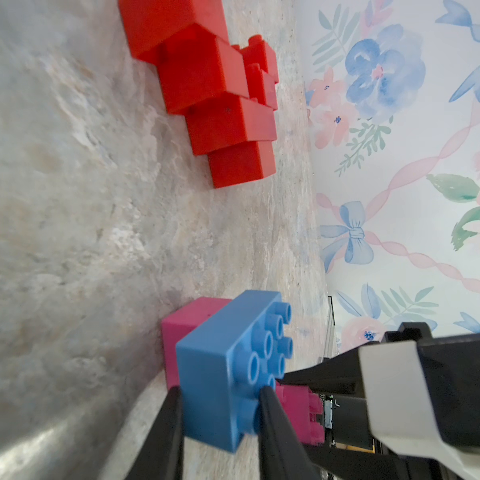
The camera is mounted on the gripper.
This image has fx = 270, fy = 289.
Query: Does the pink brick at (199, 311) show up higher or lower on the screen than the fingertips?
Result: Higher
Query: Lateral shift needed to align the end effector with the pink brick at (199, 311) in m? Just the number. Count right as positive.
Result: -0.010
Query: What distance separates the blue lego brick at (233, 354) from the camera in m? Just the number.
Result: 0.082
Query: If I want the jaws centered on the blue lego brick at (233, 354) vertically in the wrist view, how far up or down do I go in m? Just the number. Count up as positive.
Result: 0.023
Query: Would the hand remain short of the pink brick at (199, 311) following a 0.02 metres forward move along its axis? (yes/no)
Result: Yes
